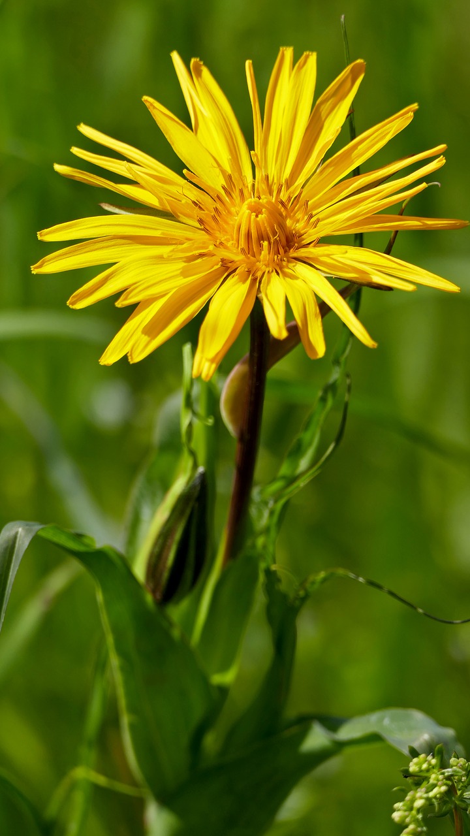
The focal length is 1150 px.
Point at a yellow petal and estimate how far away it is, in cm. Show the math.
Pixel: (118, 228)
Edge pixels: (38, 233), (198, 230)
Apparent size = sqrt((198 - 38)^2 + (233 - 230)^2) = 160 px
True size: about 1.8 cm
Distance from the camera = focal length * true size / apparent size = 1150 * 1.8 / 160 = 12.9 cm
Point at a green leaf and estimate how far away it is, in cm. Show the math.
Pixel: (147, 669)
Edge pixels: (54, 526), (187, 774)
Apparent size = sqrt((187 - 54)^2 + (774 - 526)^2) = 281 px
True size: about 3.6 cm
Distance from the camera = focal length * true size / apparent size = 1150 * 3.6 / 281 = 14.7 cm
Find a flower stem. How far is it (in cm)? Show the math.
Pixel: (249, 432)
Edge pixels: (226, 563), (258, 302)
Apparent size = sqrt((258 - 226)^2 + (563 - 302)^2) = 263 px
True size: about 3.1 cm
Distance from the camera = focal length * true size / apparent size = 1150 * 3.1 / 263 = 13.6 cm
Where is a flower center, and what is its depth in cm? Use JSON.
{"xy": [262, 230], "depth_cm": 13.7}
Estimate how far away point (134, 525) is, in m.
0.164
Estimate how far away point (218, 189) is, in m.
0.145
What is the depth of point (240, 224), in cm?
13.9
